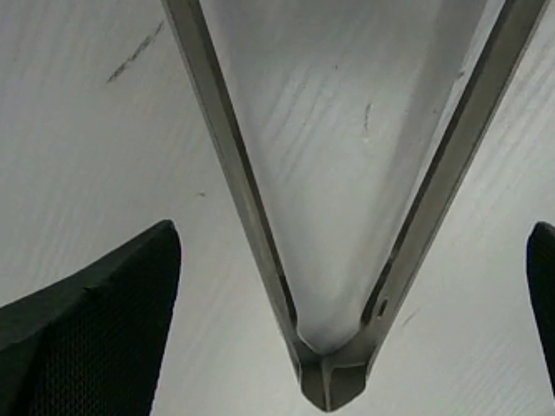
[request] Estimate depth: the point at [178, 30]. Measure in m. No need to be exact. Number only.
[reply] 0.17
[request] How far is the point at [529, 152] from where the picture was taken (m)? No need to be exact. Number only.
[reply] 0.19
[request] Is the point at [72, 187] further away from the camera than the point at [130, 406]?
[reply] Yep.
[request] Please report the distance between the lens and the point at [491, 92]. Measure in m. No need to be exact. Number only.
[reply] 0.18
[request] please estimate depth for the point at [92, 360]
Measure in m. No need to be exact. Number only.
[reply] 0.11
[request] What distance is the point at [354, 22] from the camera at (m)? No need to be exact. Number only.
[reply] 0.17
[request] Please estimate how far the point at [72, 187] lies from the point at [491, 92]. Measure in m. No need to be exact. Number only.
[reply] 0.13
